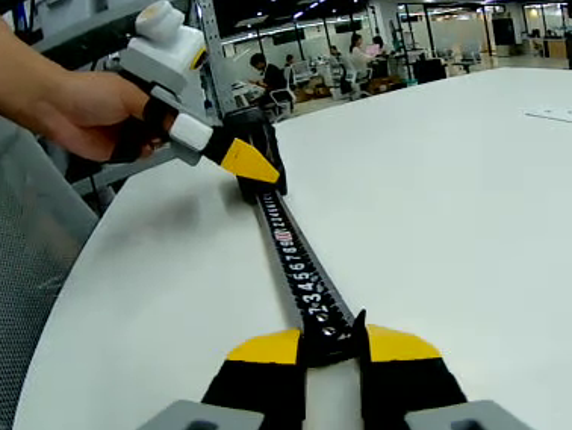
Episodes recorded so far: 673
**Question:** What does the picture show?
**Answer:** Yellow-tipped grippers hold a black tape measure stretched out over a white table, with people working in an office behind.

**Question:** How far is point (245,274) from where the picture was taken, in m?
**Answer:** Depth: 0.203 meters.

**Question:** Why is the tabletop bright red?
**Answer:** The tabletop isn't red; it's white.

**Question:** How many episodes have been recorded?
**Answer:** 673 episodes

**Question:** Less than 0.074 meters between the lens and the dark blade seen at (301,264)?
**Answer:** Nope

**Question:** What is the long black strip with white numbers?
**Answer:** A tape measure's blade

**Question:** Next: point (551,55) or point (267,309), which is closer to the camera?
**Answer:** Point (267,309) is the nearer one.

